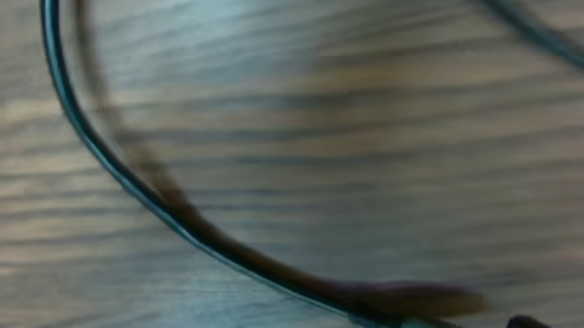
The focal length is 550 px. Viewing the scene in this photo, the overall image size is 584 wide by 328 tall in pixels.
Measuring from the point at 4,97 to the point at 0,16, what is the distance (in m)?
0.024

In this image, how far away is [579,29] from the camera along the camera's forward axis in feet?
0.496

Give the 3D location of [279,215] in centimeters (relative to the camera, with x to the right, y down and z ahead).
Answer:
(-0.4, 1.5, 16.7)

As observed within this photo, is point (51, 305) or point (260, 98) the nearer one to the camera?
point (260, 98)

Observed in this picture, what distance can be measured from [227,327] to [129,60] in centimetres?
9.0

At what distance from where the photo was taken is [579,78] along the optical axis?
0.509 feet

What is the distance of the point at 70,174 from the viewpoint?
16.3cm

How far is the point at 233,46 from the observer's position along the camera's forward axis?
0.499 feet

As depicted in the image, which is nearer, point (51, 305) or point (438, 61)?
point (438, 61)

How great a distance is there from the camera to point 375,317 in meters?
0.175

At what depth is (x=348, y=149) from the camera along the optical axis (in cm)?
16.1

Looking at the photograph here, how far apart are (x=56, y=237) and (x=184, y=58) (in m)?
0.072

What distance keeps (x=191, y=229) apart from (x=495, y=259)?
9.1 centimetres

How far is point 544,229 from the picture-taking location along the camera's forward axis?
0.551 ft

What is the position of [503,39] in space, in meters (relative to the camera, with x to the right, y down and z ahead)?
(0.056, -0.033, 0.152)

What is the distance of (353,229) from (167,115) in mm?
65

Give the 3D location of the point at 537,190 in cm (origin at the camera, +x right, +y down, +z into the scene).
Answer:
(7.0, 0.7, 16.5)

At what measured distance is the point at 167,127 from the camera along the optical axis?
6.25 inches

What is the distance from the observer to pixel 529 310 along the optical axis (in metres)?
0.176
